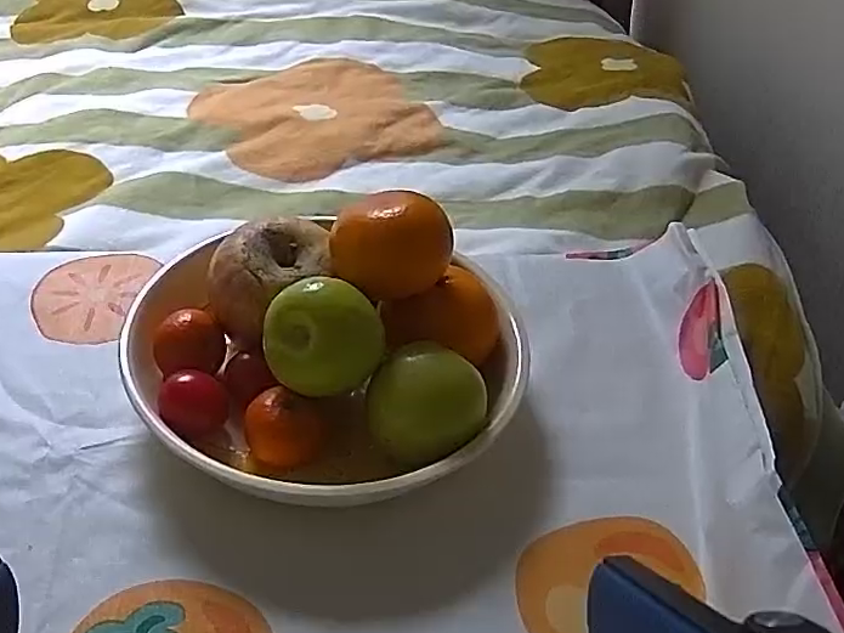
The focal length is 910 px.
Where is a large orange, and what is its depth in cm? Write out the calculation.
Location: (394, 237)
Edges: (330, 246), (452, 246)
Size in pixels = 452 − 330 = 122 px
Real size ≈ 5.6 cm
Distance from the camera = focal length × real size ÷ size in pixels = 910 × 5.6 ÷ 122 = 41.8 cm
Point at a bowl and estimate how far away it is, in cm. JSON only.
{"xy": [353, 473], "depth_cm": 40.6}
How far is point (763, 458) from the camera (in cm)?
35.5
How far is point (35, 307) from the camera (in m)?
0.505
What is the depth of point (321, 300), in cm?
38.7
